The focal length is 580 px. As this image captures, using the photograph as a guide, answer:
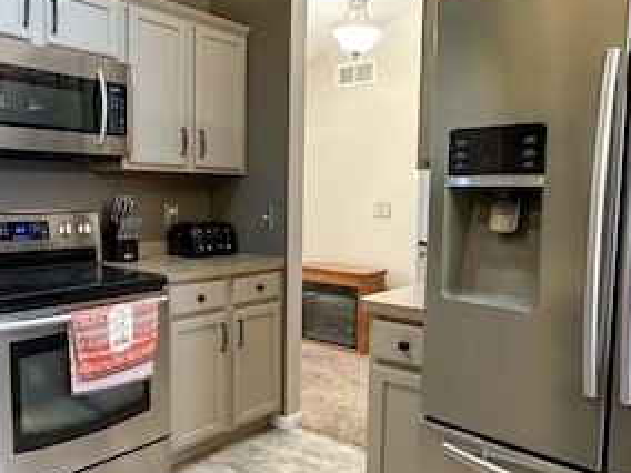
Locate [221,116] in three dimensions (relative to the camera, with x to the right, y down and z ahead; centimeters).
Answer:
(-54, -67, 325)

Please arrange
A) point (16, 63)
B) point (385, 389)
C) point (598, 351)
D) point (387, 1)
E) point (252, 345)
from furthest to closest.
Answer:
point (387, 1) → point (252, 345) → point (16, 63) → point (385, 389) → point (598, 351)

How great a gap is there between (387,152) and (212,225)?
91.6 inches

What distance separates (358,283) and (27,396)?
317 centimetres

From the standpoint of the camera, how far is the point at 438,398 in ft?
5.10

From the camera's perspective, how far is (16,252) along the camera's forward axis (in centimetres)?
260

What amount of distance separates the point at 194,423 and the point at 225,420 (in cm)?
20

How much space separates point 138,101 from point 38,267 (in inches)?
36.9

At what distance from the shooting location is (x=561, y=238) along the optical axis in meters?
1.30

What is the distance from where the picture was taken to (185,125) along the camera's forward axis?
10.1 feet

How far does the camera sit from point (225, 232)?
11.0ft

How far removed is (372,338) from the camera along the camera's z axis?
2020 millimetres

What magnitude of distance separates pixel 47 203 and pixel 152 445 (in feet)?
4.16

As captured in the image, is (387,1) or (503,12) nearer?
(503,12)

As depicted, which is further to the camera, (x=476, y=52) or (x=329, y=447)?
(x=329, y=447)

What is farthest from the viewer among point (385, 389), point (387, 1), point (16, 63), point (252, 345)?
point (387, 1)

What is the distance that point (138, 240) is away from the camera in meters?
3.17

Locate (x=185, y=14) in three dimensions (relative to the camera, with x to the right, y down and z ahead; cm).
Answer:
(-68, -116, 302)

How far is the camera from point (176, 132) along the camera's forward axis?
9.98 ft

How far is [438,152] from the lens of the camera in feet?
5.03

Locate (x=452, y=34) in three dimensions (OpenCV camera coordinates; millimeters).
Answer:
(344, -512, 1479)

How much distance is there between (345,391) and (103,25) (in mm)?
2638

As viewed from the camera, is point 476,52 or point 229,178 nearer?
point 476,52
